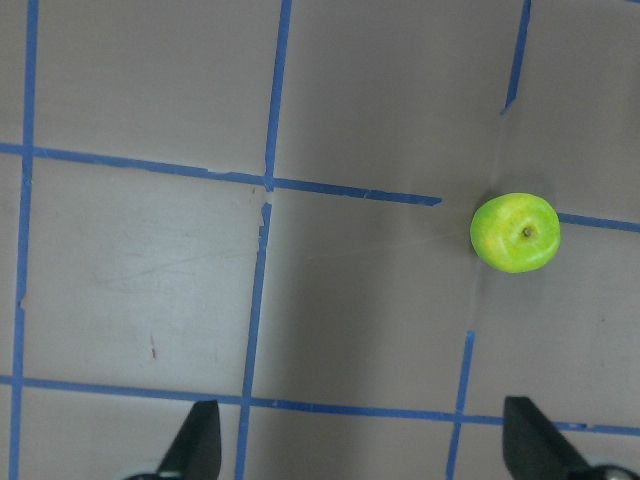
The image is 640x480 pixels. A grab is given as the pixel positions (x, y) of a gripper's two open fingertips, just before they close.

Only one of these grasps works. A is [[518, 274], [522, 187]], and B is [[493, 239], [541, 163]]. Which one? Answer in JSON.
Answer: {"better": "A", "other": "finger_hits_object"}

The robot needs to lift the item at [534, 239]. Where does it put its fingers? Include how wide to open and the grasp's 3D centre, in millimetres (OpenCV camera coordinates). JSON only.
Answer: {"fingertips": [[498, 273], [523, 188]], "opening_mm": 90, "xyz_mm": [192, -10, 474]}

